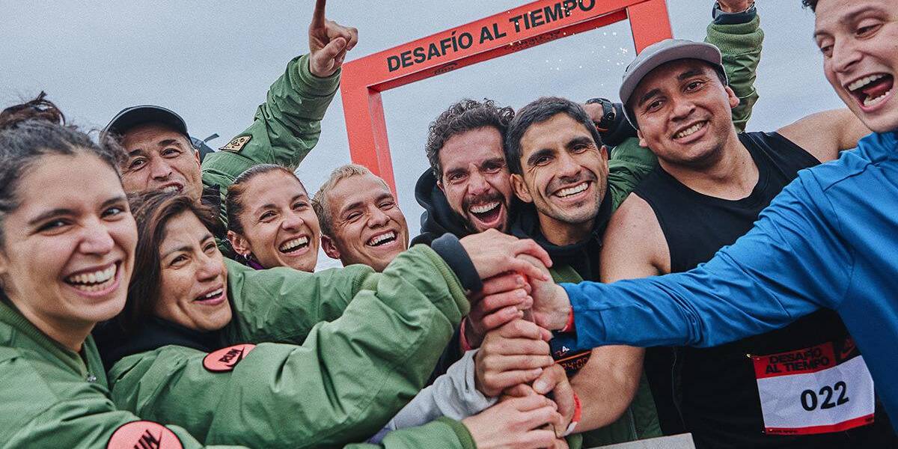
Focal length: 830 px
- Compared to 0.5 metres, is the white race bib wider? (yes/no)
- No.
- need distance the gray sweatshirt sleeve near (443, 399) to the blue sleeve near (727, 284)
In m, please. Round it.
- 0.5 metres.
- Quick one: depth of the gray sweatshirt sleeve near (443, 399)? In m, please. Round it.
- 1.2 metres.
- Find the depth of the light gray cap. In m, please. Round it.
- 1.6 metres.
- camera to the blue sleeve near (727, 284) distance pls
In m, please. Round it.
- 1.3 metres.
